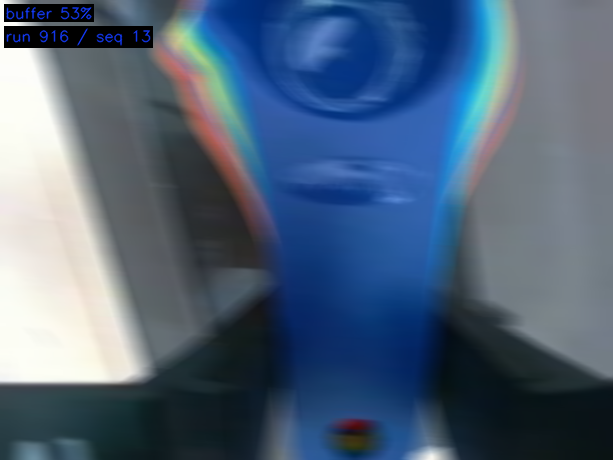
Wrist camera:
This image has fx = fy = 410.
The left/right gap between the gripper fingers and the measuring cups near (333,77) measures 0.6 centimetres to the left.
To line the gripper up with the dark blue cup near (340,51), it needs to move 0.5 centimetres to the left.
